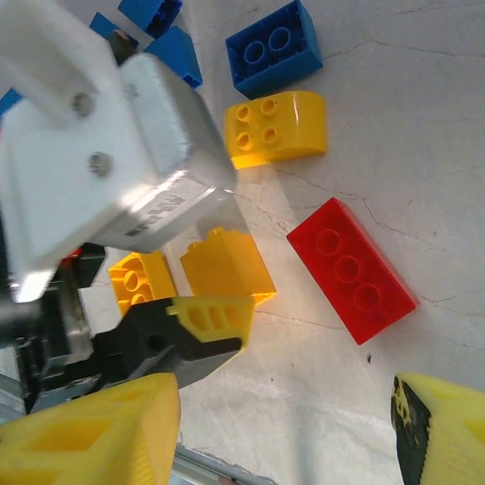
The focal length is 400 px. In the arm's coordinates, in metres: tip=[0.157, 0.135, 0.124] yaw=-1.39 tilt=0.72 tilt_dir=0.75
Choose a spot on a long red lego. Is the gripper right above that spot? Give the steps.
Long red lego: at (362, 285)
Where the gripper would land: (385, 339)
Offset right in the image ≈ -0.004 m
Offset up in the image ≈ 0.027 m
Image right, in the arm's axes = (cos(yaw), sin(yaw)) = (cos(-1.39), sin(-1.39)) = (0.180, -0.984)
Image up, in the arm's axes = (-sin(yaw), cos(yaw)) = (0.984, 0.180)
Move = offset right · image right + offset up · image up = -0.004 · (0.180, -0.984) + 0.027 · (0.984, 0.180) = (0.026, 0.009) m
New position = tip + move = (0.157, 0.135) + (0.026, 0.009) = (0.183, 0.144) m
Length of the move = √(0.026² + 0.009²) = 0.028 m
Lined up (within 0.02 m)? 0.028 ≥ 0.02, so no
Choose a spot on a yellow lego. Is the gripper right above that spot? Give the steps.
Yellow lego: at (277, 126)
Where the gripper would land: (385, 339)
Offset right in the image ≈ -0.047 m
Offset up in the image ≈ 0.112 m
Image right, in the arm's axes = (cos(yaw), sin(yaw)) = (cos(-1.39), sin(-1.39)) = (0.180, -0.984)
Image up, in the arm's axes = (-sin(yaw), cos(yaw)) = (0.984, 0.180)
Move = offset right · image right + offset up · image up = -0.047 · (0.180, -0.984) + 0.112 · (0.984, 0.180) = (0.102, 0.066) m
New position = tip + move = (0.157, 0.135) + (0.102, 0.066) = (0.259, 0.201) m
Length of the move = √(0.102² + 0.066²) = 0.121 m
Lined up (within 0.02 m)? 0.121 ≥ 0.02, so no
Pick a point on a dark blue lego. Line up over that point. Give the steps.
Dark blue lego: at (275, 53)
Where the gripper would land: (385, 339)
Offset right in the image ≈ -0.046 m
Offset up in the image ≈ 0.154 m
Image right, in the arm's axes = (cos(yaw), sin(yaw)) = (cos(-1.39), sin(-1.39)) = (0.180, -0.984)
Image up, in the arm's axes = (-sin(yaw), cos(yaw)) = (0.984, 0.180)
Move = offset right · image right + offset up · image up = -0.046 · (0.180, -0.984) + 0.154 · (0.984, 0.180) = (0.143, 0.073) m
New position = tip + move = (0.157, 0.135) + (0.143, 0.073) = (0.300, 0.208) m
Length of the move = √(0.143² + 0.073²) = 0.161 m
Lined up before the move (within 0.02 m)? 0.161 ≥ 0.02, so no
